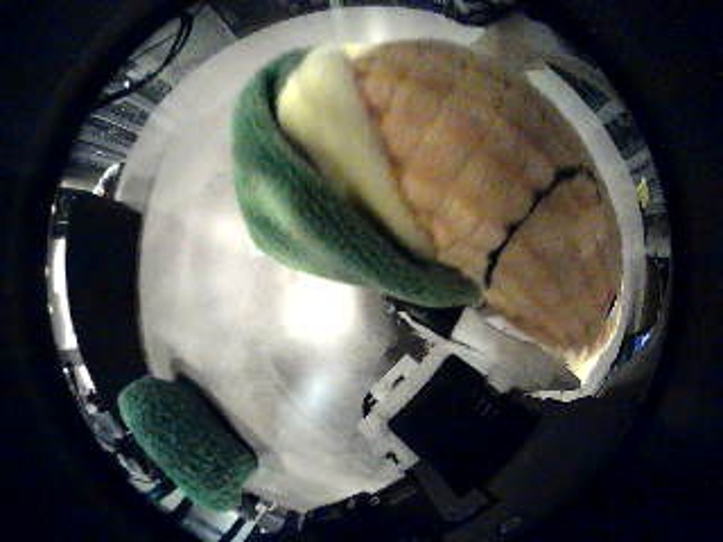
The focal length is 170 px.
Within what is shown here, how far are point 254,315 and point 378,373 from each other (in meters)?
0.07

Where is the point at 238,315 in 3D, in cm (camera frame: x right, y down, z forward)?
(-7.1, 2.8, 8.5)

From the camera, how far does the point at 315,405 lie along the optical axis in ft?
0.26

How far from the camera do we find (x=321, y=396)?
0.262 ft

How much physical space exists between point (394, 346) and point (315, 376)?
0.04 m

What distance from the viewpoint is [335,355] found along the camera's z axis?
0.260 ft

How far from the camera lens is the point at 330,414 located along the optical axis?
0.261 feet

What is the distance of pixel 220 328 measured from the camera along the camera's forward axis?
87 millimetres

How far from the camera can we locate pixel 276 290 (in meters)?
0.08

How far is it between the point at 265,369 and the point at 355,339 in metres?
0.06

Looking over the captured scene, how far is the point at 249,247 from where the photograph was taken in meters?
0.08

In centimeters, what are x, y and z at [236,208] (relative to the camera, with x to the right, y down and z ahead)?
(-7.4, -3.6, 8.6)

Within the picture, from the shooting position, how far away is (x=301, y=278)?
81 millimetres

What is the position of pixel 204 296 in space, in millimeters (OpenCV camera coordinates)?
(-104, 20, 89)

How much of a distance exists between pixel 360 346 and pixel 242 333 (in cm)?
7.0

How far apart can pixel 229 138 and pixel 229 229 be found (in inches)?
3.13

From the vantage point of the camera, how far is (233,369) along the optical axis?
8.6 cm

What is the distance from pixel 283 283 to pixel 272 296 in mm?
10
